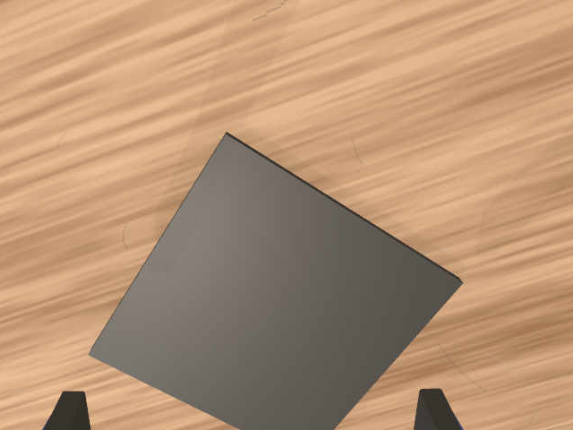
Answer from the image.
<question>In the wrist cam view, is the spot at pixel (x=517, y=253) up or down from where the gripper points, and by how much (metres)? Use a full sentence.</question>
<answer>In the tool frame, the up-or-down offset from the tool line to the spot at pixel (x=517, y=253) is 0.03 metres up.</answer>
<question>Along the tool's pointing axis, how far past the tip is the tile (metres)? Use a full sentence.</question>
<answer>Counting only the direction the gripper points, the tile is ahead of the jaw tips by 0.03 metres.</answer>
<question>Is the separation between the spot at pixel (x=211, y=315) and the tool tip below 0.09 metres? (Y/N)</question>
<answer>Y.</answer>
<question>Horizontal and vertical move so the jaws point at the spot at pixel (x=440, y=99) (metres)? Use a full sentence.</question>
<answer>The in-plane displacement between the gripper axis and the spot at pixel (x=440, y=99) amounts to 0.06 metres to the right and 0.08 metres up.</answer>
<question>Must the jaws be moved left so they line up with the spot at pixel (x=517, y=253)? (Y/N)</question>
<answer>N.</answer>
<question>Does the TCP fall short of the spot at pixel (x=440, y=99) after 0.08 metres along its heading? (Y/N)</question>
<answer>N.</answer>
